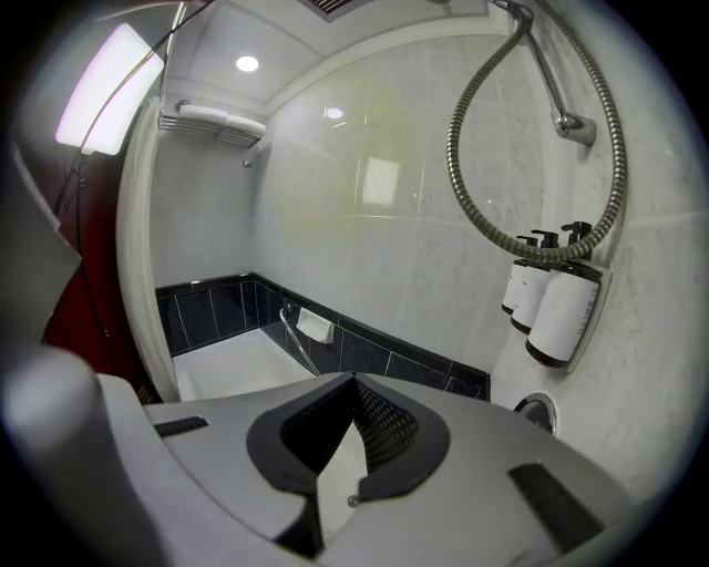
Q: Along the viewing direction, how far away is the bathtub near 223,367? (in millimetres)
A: Its depth is about 873 mm.
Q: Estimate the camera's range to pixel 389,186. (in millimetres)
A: It's roughly 484 mm from the lens.
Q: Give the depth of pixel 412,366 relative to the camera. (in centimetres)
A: I'd estimate 55.8 cm.
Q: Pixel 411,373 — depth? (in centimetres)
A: Looks like 56.6 cm.
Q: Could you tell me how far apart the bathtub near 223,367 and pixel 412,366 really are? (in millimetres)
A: Somewhere around 1152 mm.
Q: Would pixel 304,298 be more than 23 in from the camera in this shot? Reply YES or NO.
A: YES
